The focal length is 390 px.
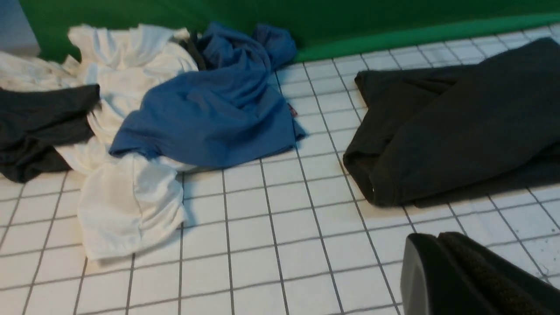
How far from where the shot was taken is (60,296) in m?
0.388

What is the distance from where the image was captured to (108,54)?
56.8cm

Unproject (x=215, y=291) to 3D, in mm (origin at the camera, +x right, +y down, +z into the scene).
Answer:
(-63, 124, 382)

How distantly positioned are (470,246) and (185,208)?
0.380 meters

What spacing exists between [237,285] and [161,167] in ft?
0.533

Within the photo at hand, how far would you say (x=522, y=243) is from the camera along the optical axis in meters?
0.396

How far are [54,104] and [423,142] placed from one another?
0.457m

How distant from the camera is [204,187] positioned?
1.583ft

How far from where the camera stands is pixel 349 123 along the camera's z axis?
55.3cm

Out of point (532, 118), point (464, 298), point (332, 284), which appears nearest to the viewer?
point (464, 298)

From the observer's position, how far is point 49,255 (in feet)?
1.394

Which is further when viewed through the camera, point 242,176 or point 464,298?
point 242,176

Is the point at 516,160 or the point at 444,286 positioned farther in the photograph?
the point at 516,160

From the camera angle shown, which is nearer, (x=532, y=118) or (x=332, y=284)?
(x=332, y=284)

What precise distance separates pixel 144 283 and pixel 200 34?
1.305 ft

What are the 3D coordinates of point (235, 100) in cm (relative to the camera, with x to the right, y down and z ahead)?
(-6.1, -8.4, 53.4)

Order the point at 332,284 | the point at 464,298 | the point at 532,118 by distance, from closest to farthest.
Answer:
the point at 464,298 → the point at 332,284 → the point at 532,118

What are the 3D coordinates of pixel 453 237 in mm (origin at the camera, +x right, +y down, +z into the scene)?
(48, 21, 110)

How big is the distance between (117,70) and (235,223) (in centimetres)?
28.8

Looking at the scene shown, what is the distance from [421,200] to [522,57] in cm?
26.3

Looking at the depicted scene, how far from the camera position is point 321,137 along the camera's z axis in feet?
1.759

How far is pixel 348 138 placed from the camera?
53.3 cm

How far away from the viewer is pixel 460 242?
10.7cm
